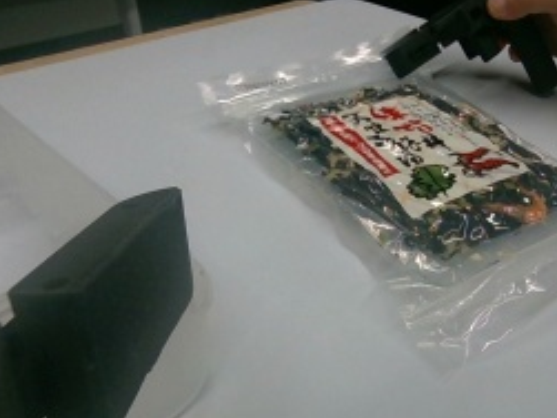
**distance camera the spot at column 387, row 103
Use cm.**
Roughly 36.1 centimetres.

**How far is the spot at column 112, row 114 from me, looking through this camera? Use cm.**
Its depth is about 38.8 centimetres.

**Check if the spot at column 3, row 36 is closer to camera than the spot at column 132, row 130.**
no

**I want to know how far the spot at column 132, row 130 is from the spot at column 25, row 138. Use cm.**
My estimate is 11.0 centimetres.

